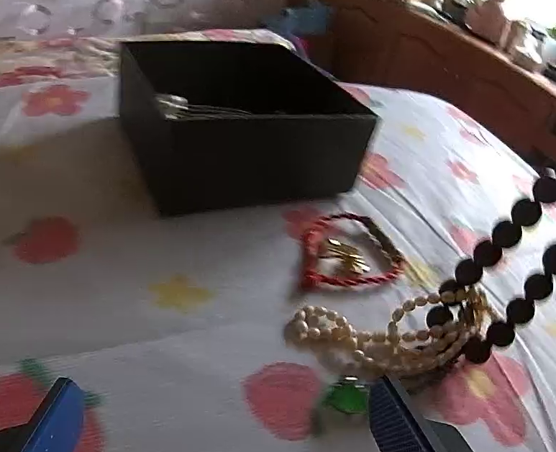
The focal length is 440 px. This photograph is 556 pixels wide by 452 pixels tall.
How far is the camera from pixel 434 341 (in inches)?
7.24

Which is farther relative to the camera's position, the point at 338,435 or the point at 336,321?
the point at 336,321

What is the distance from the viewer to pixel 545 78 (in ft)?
4.28

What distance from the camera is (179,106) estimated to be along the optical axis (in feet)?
0.88

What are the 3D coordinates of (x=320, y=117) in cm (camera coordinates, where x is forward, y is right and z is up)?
(22.7, 2.3, 5.7)

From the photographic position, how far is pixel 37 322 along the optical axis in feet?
0.51

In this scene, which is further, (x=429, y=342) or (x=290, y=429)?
(x=429, y=342)

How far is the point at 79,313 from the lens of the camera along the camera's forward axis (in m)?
0.17

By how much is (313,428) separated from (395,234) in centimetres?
14.3

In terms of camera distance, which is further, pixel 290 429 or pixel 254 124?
pixel 254 124

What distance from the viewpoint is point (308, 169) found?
0.814 feet

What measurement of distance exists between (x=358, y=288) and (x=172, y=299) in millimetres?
92

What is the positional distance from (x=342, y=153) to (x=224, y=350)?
135 mm

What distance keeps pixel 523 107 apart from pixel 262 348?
139.2 centimetres

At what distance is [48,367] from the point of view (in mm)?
142

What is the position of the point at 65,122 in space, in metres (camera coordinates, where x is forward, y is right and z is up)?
(0.278, -0.146, 0.075)

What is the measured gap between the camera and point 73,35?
174.0 cm

